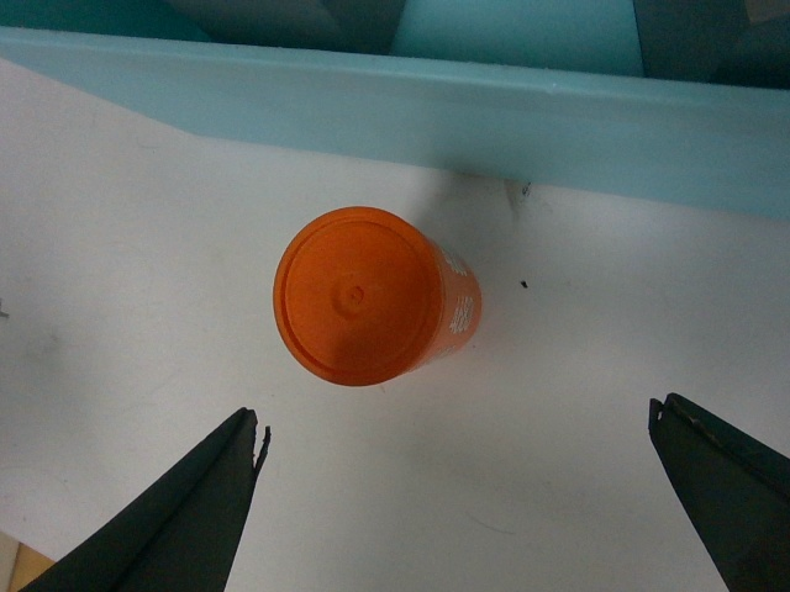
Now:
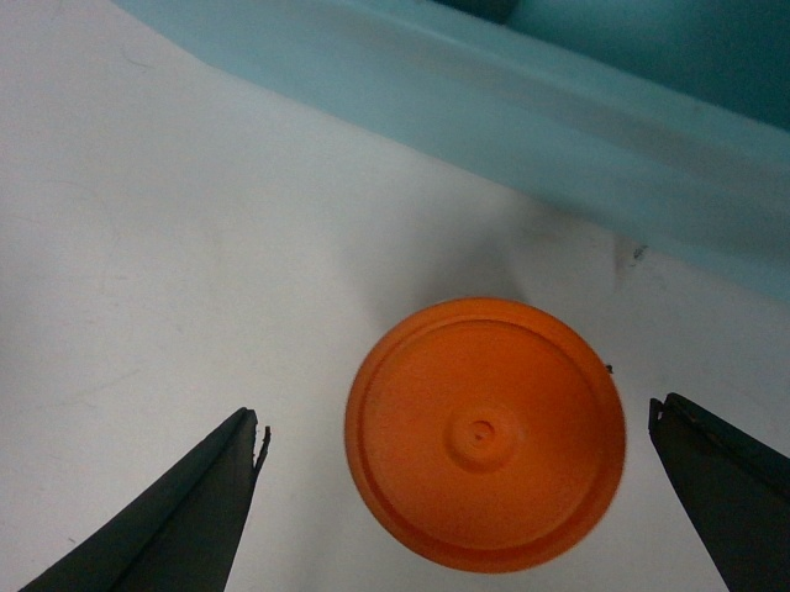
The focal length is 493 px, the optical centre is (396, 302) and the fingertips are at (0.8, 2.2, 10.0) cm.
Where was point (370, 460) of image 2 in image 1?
[294, 330]
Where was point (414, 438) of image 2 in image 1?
[315, 307]
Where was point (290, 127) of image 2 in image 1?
[260, 164]
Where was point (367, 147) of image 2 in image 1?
[315, 164]
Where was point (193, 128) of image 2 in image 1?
[192, 182]
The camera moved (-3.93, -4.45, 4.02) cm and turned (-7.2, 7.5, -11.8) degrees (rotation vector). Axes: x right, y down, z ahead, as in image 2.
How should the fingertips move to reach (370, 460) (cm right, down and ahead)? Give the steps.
In image 1: (294, 330)
Lens distortion: small
Corrected for the turn = (294, 330) rotated by (7.2, -7.5, 11.8) degrees = (227, 239)
Shift in y = 239 - 460 = -221 px
Pixels from centre = 239 - 302 = -63 px
Depth = (focal length × move down - pixels from centre × move ahead) / shift = (493 × (-4.45) - (-63) × 4.02) / (-221) = (-2193.85 - (-253.26)) / (-221) = -1940.59 / (-221) = 8.8 cm
Right of the camera = (x - centre x) × depth / focal length = (370 - 396) × 8.8 / 493 = -0.5 cm
Down from the camera = (y - centre y) × depth / focal length = (460 - 302) × 8.8 / 493 = 2.8 cm
Offset = (right, down, depth) - fingertips = (-0.5, 2.8, 8.8) - (0.8, 2.2, 10.0) = (-1.3, 0.6, -1.2) cm
Would the fingertips close on that exact spot? yes
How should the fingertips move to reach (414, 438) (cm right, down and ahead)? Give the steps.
In image 1: (315, 307)
Lens distortion: small
Corrected for the turn = (315, 307) rotated by (7.2, -7.5, 11.8) degrees = (253, 220)
Shift in y = 220 - 438 = -218 px
Pixels from centre = 220 - 302 = -82 px
Depth = (focal length × move down - pixels from centre × move ahead) / shift = (493 × (-4.45) - (-82) × 4.02) / (-218) = (-2193.85 - (-329.64)) / (-218) = -1864.21 / (-218) = 8.6 cm
Right of the camera = (x - centre x) × depth / focal length = (414 - 396) × 8.6 / 493 = 0.3 cm
Down from the camera = (y - centre y) × depth / focal length = (438 - 302) × 8.6 / 493 = 2.4 cm
Offset = (right, down, depth) - fingertips = (0.3, 2.4, 8.6) - (0.8, 2.2, 10.0) = (-0.5, 0.2, -1.4) cm
Would the fingertips close on that exact spot? yes
